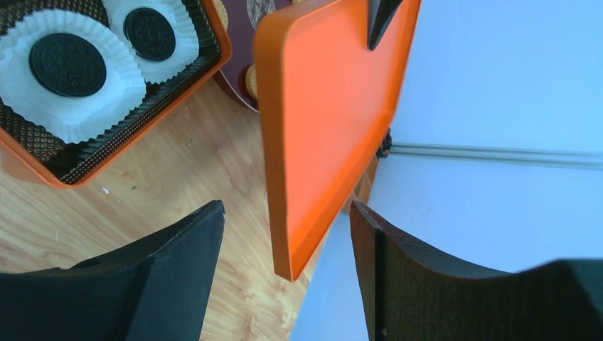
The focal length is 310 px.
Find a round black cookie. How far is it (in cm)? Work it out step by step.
Pixel: (67, 65)
Edges: (67, 33), (67, 96)
Size in pixels = 96 - 33 = 63 px
Actual size ≈ 4.5 cm
Distance from the camera = focal length * actual size / size in pixels = 310 * 4.5 / 63 = 22.1 cm
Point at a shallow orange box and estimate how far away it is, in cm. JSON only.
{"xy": [222, 44], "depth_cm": 30.4}
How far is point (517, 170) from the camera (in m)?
0.762
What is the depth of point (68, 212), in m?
0.242
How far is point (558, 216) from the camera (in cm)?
66.2
